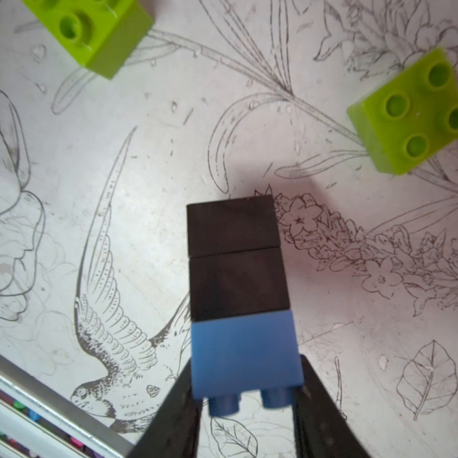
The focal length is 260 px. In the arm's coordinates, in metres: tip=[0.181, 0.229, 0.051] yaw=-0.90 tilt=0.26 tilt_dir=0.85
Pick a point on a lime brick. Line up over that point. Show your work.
Lime brick: at (415, 115)
Going straight down, the gripper lands at: (252, 305)
Error right in the picture ≈ 0.061 m
Error up in the picture ≈ 0.087 m
Picture right, in the arm's axes = (cos(yaw), sin(yaw)) = (cos(-0.90), sin(-0.90)) = (0.622, -0.783)
Picture up, in the arm's axes = (-sin(yaw), cos(yaw)) = (0.783, 0.622)
Move = error right · picture right + error up · picture up = 0.061 · (0.622, -0.783) + 0.087 · (0.783, 0.622) = (0.106, 0.006) m
Target = tip + move = (0.181, 0.229) + (0.106, 0.006) = (0.287, 0.235) m
Distance to move = √(0.106² + 0.006²) = 0.106 m
Lined up already (within 0.02 m)? 0.106 ≥ 0.02, so no
